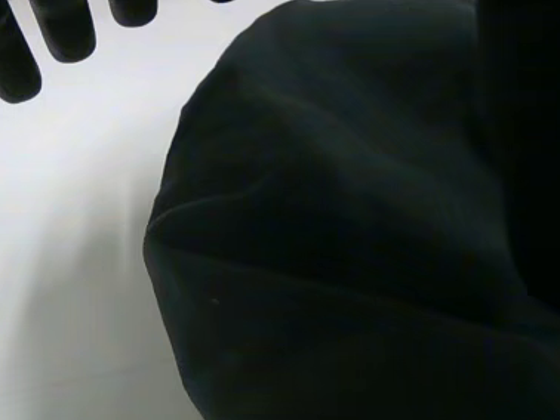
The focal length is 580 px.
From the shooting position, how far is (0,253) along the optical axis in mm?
312

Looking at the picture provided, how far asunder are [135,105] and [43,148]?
0.220 ft

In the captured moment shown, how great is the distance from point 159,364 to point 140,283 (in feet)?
0.157

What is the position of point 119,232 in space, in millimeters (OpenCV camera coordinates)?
(-89, 13, 316)

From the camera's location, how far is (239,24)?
1.516ft

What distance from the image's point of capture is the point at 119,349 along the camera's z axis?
0.271 metres

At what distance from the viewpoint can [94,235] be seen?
1.034ft

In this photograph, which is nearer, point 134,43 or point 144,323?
point 144,323

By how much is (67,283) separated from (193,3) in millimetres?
297

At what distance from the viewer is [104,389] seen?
0.847 feet

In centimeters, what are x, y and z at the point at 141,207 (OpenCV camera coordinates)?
(-7.9, -0.1, 32.8)

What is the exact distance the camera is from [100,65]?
1.448 feet

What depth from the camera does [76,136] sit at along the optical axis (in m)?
0.375

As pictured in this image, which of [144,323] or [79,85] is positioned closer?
[144,323]

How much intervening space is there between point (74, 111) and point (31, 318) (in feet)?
0.551

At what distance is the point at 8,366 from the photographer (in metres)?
0.267

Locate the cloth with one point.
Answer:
[362, 315]
